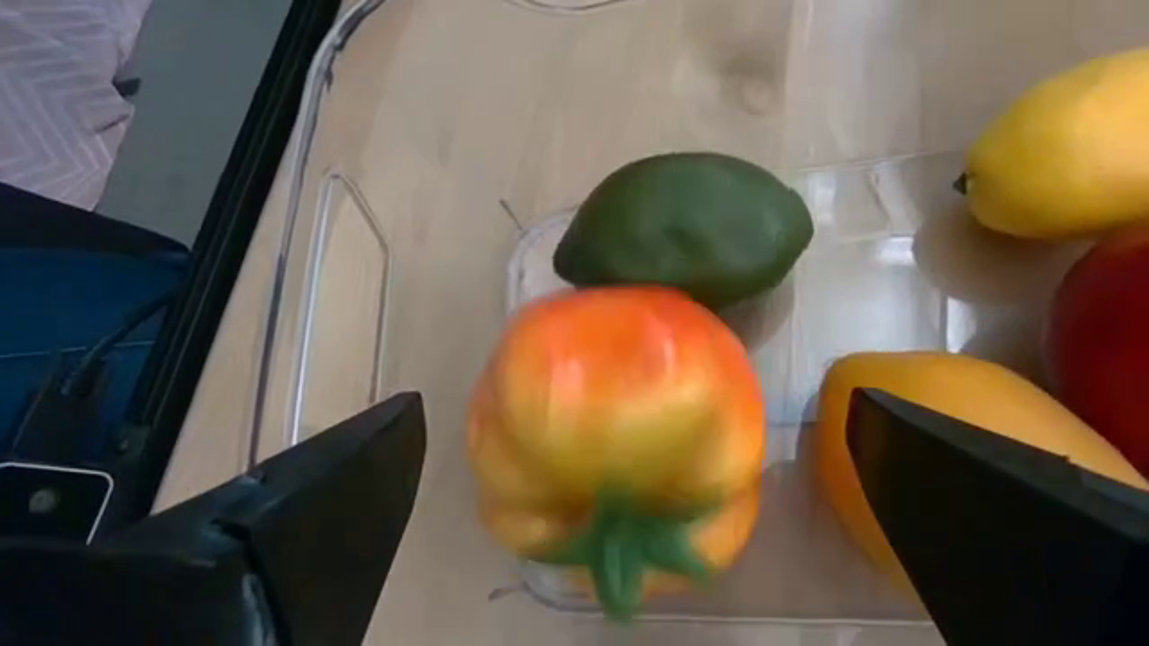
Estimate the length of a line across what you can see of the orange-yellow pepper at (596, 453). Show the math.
True size ≈ 6.7 cm
Endpoints: (469, 453), (763, 453)
Size in the image = 763 − 469 = 294 px
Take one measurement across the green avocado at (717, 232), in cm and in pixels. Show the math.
True size ≈ 6.9 cm
Endpoints: (580, 207), (804, 248)
Size in the image = √((804 − 580)² + (248 − 207)²) = 228 px
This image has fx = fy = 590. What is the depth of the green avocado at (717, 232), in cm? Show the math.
Depth = focal length × true size ÷ size in the image = 590 × 6.9 ÷ 228 = 17.9 cm
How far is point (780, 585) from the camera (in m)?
0.175
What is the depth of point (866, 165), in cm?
20.9
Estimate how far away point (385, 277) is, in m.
0.247
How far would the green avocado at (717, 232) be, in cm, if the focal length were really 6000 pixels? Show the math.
Depth = focal length × true size ÷ size in the image = 6000 × 6.9 ÷ 228 = 181.6 cm
